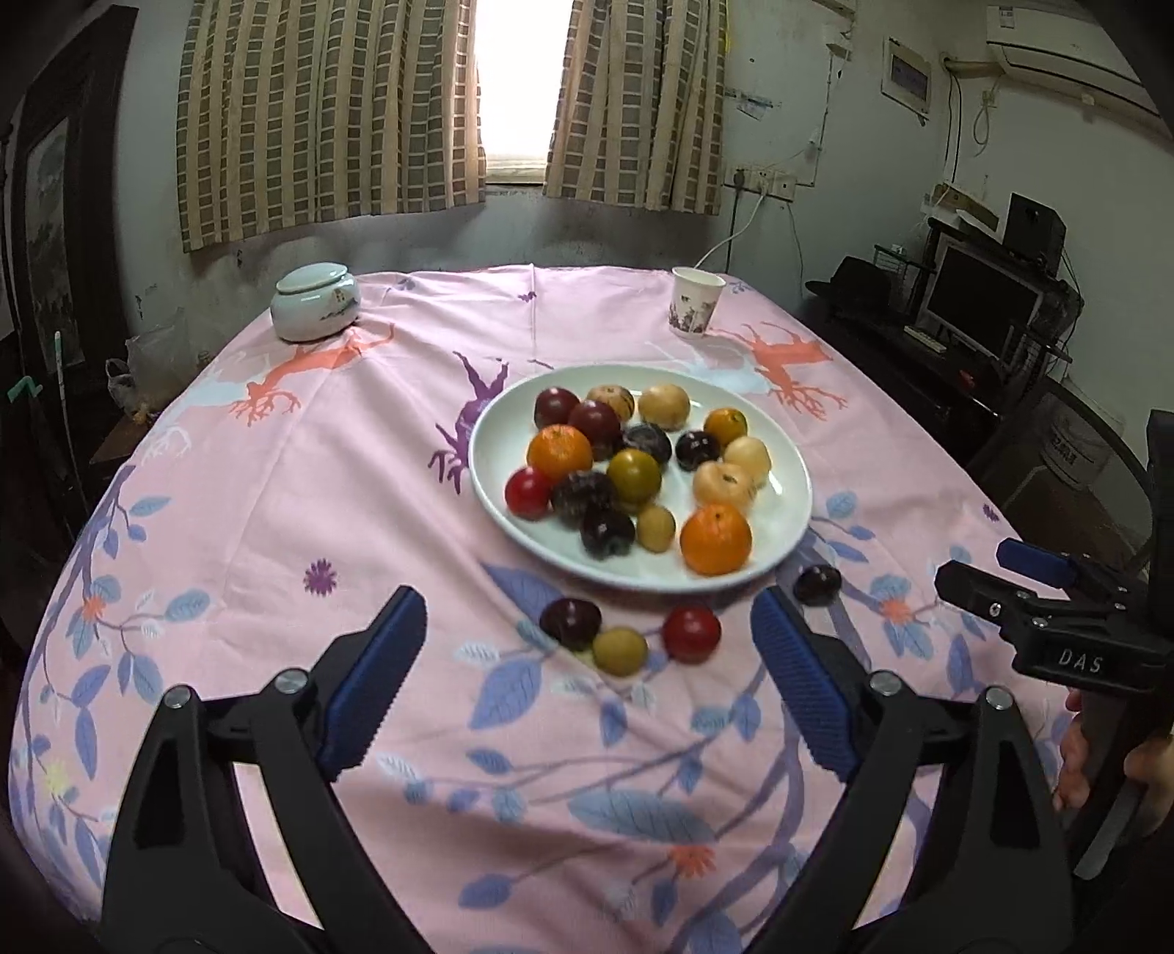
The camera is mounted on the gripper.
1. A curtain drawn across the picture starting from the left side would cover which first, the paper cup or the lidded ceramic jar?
The lidded ceramic jar.
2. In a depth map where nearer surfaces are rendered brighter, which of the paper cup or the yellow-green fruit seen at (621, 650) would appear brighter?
The yellow-green fruit.
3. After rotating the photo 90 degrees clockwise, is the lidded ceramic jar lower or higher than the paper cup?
Higher.
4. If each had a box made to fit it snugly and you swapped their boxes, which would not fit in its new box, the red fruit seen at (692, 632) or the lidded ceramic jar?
The lidded ceramic jar.
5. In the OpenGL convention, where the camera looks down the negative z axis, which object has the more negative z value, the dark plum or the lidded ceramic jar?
The lidded ceramic jar.
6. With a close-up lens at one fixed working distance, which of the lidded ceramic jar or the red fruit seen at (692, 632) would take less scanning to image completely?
The red fruit.
